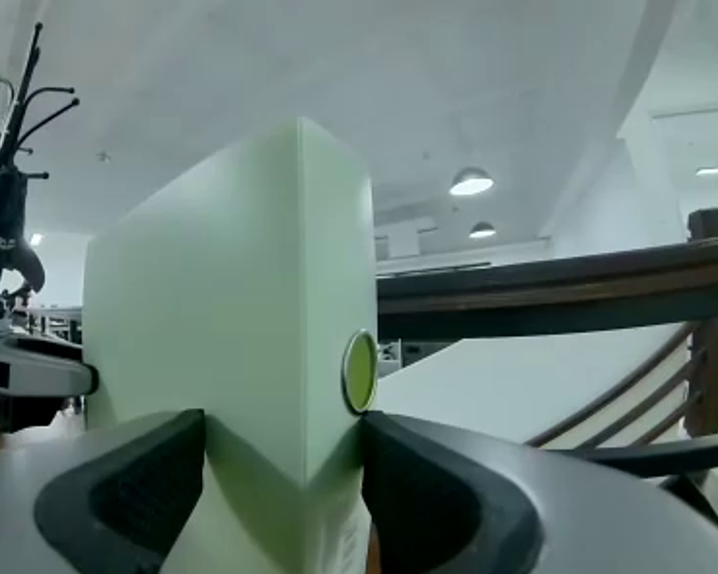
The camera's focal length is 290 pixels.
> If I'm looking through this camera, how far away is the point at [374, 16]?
88.6 inches.
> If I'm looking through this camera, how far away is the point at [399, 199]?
259.4 inches.
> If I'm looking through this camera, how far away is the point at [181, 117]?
119.4 inches.
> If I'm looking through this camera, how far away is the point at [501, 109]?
150.0 inches.
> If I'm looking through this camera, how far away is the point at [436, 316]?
14.0 inches.
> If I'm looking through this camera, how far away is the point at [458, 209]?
259.9 inches.
